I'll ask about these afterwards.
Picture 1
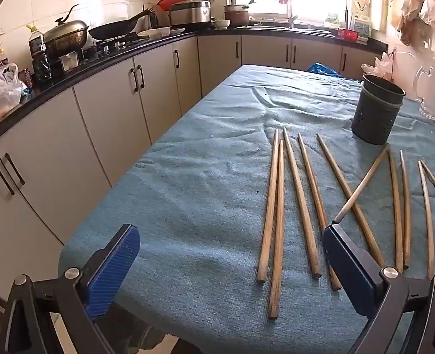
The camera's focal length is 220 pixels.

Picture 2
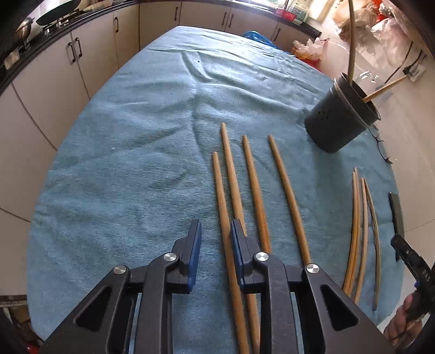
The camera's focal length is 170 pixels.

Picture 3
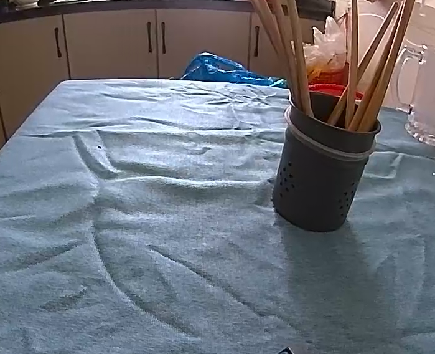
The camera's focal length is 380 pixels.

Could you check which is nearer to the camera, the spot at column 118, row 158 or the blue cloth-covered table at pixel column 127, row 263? The blue cloth-covered table at pixel column 127, row 263.
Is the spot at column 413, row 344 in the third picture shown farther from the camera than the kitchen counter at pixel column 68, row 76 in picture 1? No.
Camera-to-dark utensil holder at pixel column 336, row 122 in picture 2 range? 162 mm.
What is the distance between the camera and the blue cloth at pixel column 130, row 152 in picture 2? 139 mm.
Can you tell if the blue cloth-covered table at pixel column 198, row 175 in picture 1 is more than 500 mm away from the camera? No.
